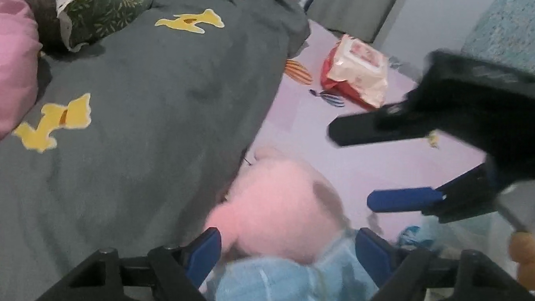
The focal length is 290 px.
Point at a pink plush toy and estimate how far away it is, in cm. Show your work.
Pixel: (282, 209)
Opposite edges: (232, 184), (322, 250)
Size in pixels = √((322 − 232)² + (250 − 184)²) = 112 px
Actual size ≈ 7.6 cm
Distance from the camera = focal length × actual size / size in pixels = 290 × 7.6 / 112 = 19.7 cm
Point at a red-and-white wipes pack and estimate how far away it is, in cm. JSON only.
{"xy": [354, 70], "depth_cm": 44.1}
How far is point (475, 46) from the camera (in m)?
1.590
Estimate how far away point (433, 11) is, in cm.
169.9
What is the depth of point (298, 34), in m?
0.448
